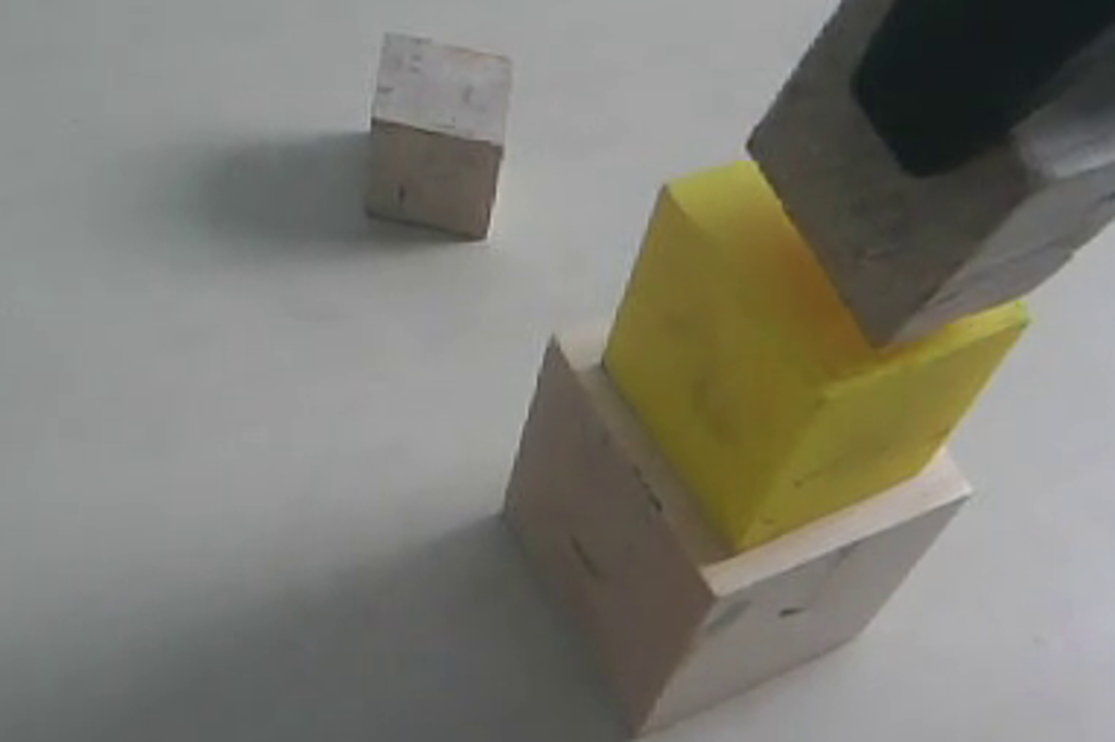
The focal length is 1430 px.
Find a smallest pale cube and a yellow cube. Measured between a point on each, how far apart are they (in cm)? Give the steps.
Smallest pale cube: at (439, 97), depth ≈ 42.8 cm
Yellow cube: at (745, 366), depth ≈ 29.3 cm
Gap across the image ≈ 13.4 cm
Depth gap = 42.8 - 29.3 = 13.5 cm
Straight-line distance = sqrt(gap across the image^2 + depth gap^2) = sqrt(13.4^2 + 13.5^2) = 19.0 cm
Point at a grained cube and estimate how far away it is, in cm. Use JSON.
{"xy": [920, 255], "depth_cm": 25.0}
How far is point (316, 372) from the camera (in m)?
0.41
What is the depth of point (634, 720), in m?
0.38
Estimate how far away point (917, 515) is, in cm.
34.5
